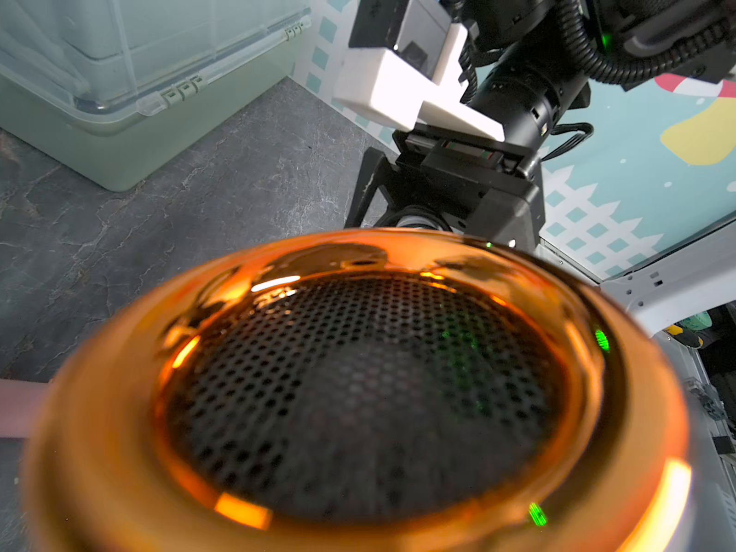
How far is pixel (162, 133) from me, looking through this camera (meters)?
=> 0.332 m
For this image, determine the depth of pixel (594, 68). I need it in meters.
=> 0.174 m
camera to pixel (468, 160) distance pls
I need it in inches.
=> 6.6 in
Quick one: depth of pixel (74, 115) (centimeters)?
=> 25.1 cm
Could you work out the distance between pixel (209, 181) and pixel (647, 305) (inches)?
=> 21.5 in
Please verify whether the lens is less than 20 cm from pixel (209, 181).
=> no
